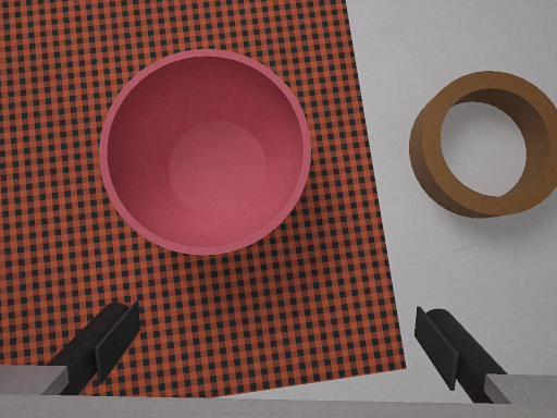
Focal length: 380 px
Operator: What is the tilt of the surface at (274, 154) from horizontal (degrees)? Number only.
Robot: 51
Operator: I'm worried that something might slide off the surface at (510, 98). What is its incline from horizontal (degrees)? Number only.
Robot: 89
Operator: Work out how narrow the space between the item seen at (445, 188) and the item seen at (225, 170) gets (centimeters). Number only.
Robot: 8.4
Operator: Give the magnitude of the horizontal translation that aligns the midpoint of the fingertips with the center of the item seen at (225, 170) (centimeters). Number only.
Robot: 9.3
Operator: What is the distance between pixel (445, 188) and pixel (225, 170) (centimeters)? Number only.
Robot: 15.1
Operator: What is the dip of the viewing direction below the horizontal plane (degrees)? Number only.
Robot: 83
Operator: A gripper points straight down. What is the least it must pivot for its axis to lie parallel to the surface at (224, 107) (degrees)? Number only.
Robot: 39
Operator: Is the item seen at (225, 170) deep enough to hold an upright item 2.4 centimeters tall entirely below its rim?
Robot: Yes.
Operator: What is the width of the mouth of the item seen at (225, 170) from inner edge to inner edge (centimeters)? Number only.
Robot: 11.3
